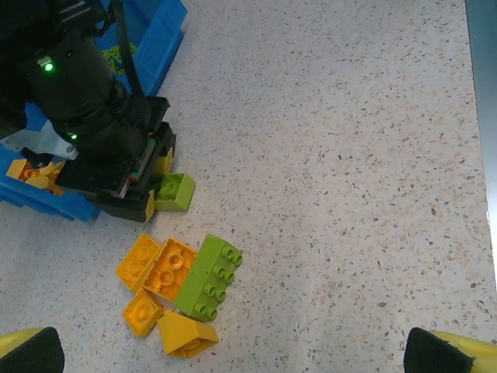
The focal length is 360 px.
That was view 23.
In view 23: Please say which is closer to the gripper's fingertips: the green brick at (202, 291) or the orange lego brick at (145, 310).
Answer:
The green brick.
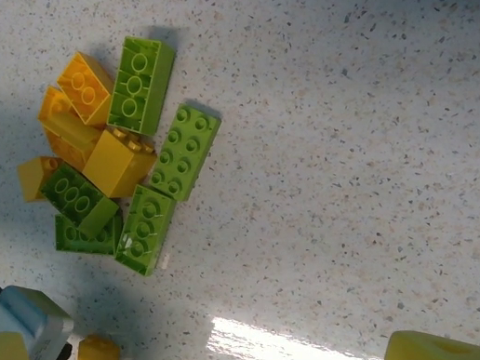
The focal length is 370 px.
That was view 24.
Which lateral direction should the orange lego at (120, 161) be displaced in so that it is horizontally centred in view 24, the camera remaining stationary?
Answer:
Right.
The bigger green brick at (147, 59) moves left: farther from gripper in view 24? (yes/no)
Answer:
Yes.
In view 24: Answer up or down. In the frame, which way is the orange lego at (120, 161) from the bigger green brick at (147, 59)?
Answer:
Down.
